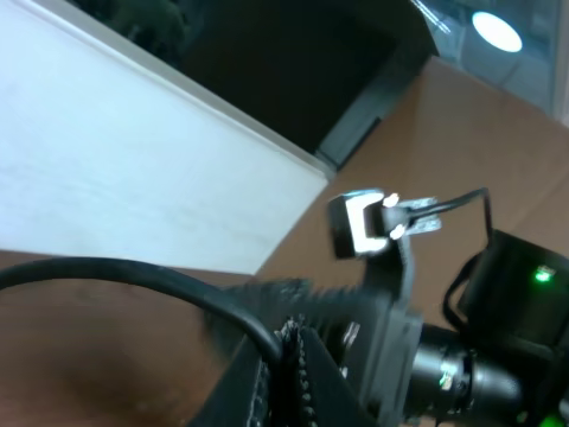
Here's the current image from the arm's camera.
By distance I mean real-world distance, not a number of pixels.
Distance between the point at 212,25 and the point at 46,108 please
Approx. 94.8 cm
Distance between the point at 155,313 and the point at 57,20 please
Approx. 50.2 cm
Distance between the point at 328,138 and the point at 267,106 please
Approx. 21.4 cm
